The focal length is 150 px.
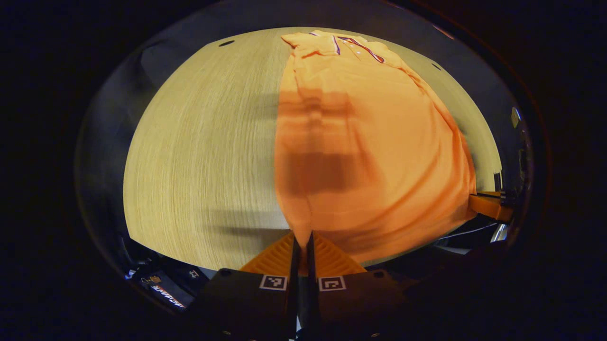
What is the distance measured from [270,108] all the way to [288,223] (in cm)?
14.1

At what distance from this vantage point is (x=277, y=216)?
13.0 centimetres

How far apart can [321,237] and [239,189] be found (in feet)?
0.29

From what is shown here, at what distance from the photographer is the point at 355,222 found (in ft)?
0.42

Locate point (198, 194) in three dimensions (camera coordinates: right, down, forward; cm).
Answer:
(-11.0, 2.6, 13.1)

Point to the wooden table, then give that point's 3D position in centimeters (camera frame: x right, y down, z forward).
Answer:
(199, 142), at (-12.3, -4.2, 14.6)

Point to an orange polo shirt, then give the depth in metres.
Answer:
(370, 137), 0.147 metres

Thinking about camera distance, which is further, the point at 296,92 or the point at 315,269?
the point at 296,92

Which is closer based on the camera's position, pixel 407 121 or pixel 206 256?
pixel 206 256

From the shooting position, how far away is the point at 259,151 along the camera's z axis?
0.472 ft

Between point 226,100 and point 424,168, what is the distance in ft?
0.88

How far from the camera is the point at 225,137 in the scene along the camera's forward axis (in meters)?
0.15

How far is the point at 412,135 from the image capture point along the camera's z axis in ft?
0.49

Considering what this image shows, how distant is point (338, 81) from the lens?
0.541 ft

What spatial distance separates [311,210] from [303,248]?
0.132 feet

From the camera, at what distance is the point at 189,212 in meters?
0.13

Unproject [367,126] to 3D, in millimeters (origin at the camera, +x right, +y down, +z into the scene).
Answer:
(71, -59, 150)

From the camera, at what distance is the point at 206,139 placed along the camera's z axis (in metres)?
0.15

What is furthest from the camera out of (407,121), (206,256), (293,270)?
(407,121)
